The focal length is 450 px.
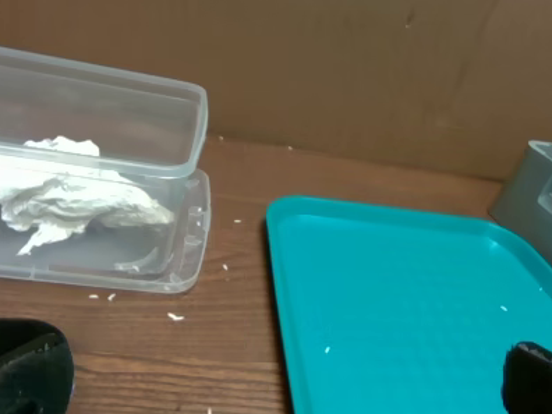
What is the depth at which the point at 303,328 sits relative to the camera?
0.341m

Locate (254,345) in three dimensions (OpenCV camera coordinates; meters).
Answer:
(-0.015, 0.097, 0.322)

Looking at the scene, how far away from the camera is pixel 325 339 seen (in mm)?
336

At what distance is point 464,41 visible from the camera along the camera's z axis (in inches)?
22.40

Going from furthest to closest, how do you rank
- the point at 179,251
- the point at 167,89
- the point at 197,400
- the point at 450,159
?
the point at 450,159, the point at 167,89, the point at 179,251, the point at 197,400

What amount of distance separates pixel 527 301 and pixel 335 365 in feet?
0.769

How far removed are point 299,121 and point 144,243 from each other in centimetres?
31.7

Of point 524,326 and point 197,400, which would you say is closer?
point 197,400

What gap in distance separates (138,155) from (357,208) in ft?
0.786

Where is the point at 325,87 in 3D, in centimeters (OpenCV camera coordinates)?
(6.5, -15.6, 58.7)

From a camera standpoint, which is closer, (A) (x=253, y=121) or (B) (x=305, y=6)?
(B) (x=305, y=6)

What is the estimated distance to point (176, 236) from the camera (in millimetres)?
400

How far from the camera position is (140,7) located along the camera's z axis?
51.6 centimetres

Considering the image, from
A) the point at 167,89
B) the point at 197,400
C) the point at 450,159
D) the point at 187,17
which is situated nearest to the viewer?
the point at 197,400

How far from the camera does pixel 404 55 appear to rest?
0.572 meters

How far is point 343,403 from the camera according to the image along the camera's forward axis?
11.50 inches

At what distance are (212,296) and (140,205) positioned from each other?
0.092 metres

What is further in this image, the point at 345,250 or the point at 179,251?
the point at 345,250

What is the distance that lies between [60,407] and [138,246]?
273 millimetres

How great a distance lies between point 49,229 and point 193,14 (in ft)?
1.009

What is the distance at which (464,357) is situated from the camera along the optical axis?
34.9 centimetres

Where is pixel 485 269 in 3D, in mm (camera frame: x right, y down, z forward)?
(219, 65, 464)

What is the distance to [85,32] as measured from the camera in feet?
1.728
